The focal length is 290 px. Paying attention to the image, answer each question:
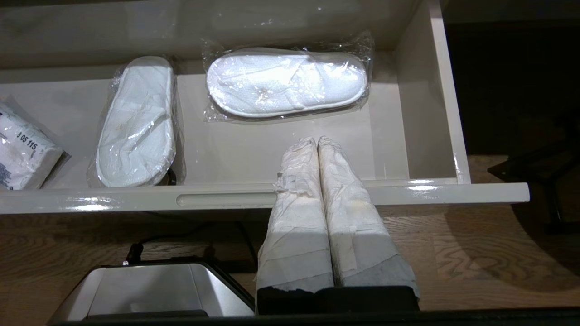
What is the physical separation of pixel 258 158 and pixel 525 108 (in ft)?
3.043

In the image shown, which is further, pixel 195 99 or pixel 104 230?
pixel 104 230

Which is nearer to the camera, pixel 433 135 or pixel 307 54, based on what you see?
pixel 433 135

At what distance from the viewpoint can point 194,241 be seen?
0.863 m

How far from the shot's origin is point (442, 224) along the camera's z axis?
0.851 m

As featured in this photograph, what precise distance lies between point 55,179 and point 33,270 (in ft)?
1.884

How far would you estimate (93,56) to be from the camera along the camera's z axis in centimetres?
53.8

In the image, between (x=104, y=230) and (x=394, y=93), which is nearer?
(x=394, y=93)

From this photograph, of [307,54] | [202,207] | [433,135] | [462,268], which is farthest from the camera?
[462,268]

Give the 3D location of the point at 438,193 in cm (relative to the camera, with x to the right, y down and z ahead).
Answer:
(17.1, 3.2, 33.8)

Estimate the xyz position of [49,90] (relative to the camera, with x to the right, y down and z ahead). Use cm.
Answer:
(-46.7, -14.4, 55.6)

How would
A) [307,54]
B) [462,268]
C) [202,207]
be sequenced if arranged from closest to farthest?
1. [202,207]
2. [307,54]
3. [462,268]

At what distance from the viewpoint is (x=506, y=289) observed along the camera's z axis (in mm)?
809

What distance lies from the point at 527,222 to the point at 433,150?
0.694 meters

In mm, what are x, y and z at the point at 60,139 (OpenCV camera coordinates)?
(-424, -47, 529)

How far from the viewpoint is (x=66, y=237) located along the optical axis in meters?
0.882

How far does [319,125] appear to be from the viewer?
1.716ft

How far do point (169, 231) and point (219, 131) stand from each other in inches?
19.31

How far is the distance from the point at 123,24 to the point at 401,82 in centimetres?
47.0

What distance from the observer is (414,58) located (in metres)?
0.454

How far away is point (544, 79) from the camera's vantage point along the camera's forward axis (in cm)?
95.4

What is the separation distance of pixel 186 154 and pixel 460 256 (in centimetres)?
78.9

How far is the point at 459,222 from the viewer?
0.852 m
